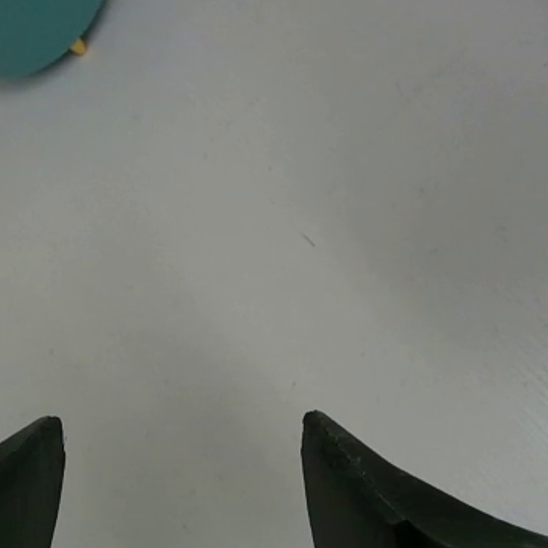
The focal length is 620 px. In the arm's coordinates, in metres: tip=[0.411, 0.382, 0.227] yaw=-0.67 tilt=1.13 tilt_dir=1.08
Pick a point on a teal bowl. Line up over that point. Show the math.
Teal bowl: at (11, 25)
Going straight down, the gripper lands at: (324, 462)
Gap right in the image ~ -0.171 m
Gap up in the image ~ 0.272 m
Image right, in the arm's axes = (cos(yaw), sin(yaw)) = (cos(-0.67), sin(-0.67)) = (0.784, -0.621)
Image up, in the arm's axes = (-sin(yaw), cos(yaw)) = (0.621, 0.784)
Move = gap right * image right + gap up * image up = -0.171 * (0.784, -0.621) + 0.272 * (0.621, 0.784) = (0.035, 0.319) m
New position = tip + move = (0.411, 0.382) + (0.035, 0.319) = (0.446, 0.701) m
Length of the move = sqrt(0.035**2 + 0.319**2) = 0.321 m
Lined up before the move (within 0.02 m)? 0.321 >= 0.02, so no
